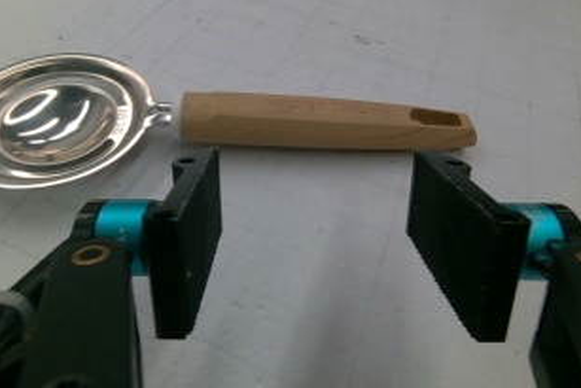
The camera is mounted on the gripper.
What's the actual width across the handle?
[A] 4.0cm
[B] 2.0cm
[B]
Give an estimate of the overall length of the handle.
[A] 11.7cm
[B] 5.8cm
[A]
What's the camera's distance to the scoop at (46, 122)?
[A] 154.5cm
[B] 33.9cm
[C] 15.9cm
[D] 72.4cm
[C]
distance camera the handle
[A] 4.6cm
[B] 8.6cm
[C] 15.8cm
[D] 2.5cm
[C]
